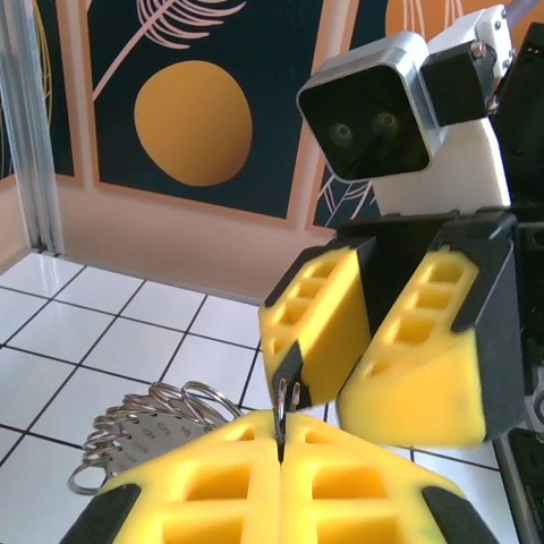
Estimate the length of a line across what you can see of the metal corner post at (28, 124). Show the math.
Physical size ~ 5.5 cm
Edge pixels: (7, 128), (46, 122)
Size in pixels = sqrt((46 - 7)**2 + (128 - 122)**2) = 39 px
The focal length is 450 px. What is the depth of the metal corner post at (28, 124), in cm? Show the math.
Distance from the camera = focal length * physical size / size in pixels = 450 * 5.5 / 39 = 63.5 cm
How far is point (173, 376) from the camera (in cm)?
54.4
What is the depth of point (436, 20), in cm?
52.6
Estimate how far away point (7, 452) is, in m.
0.43
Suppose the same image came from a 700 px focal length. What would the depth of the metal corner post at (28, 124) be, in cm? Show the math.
Distance from the camera = focal length * physical size / size in pixels = 700 * 5.5 / 39 = 98.7 cm
